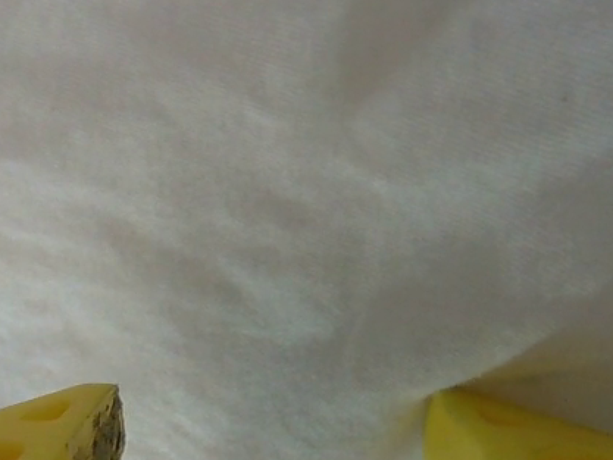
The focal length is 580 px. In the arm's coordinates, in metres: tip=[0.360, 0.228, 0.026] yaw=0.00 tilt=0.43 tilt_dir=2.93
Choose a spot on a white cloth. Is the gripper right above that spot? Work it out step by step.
White cloth: pixel (287, 146)
Going straight down, the gripper lands at: (290, 386)
Error right in the image ≈ -0.001 m
Error up in the image ≈ 0.043 m
Image right, in the arm's axes = (cos(yaw), sin(yaw)) = (cos(0.00), sin(0.00)) = (1.000, 0.000)
Image up, in the arm's axes = (-sin(yaw), cos(yaw)) = (0.000, 1.000)
Move = error right * image right + error up * image up = -0.001 * (1.000, 0.000) + 0.043 * (0.000, 1.000) = (-0.001, 0.043) m
New position = tip + move = (0.360, 0.228) + (-0.001, 0.043) = (0.359, 0.271) m
Length of the move = sqrt((-0.001)^2 + 0.043^2) = 0.043 m
Lined up (within 0.02 m)? 0.043 >= 0.02, so no
